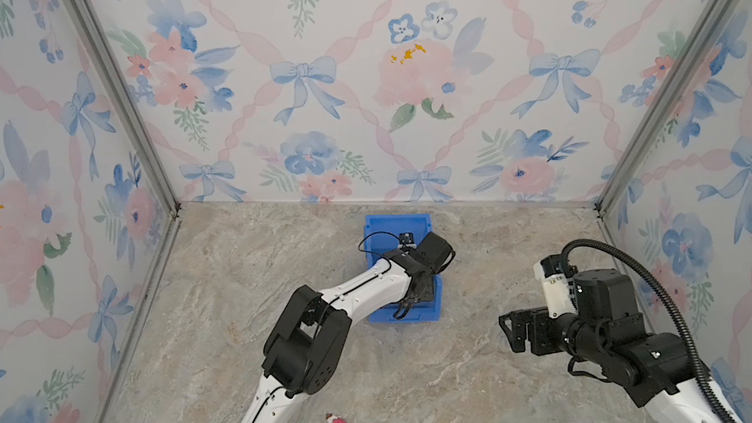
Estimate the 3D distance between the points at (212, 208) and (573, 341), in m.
0.95
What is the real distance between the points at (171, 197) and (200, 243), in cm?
18.2
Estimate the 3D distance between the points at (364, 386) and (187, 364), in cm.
37.3
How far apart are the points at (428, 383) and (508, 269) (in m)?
0.36
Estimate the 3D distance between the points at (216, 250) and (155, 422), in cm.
42.3
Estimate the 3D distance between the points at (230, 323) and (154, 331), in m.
0.17
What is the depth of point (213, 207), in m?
1.22
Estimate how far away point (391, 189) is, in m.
1.23
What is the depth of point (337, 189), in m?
1.22
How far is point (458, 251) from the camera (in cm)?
113.1
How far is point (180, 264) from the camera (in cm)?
110.7
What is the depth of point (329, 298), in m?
0.63
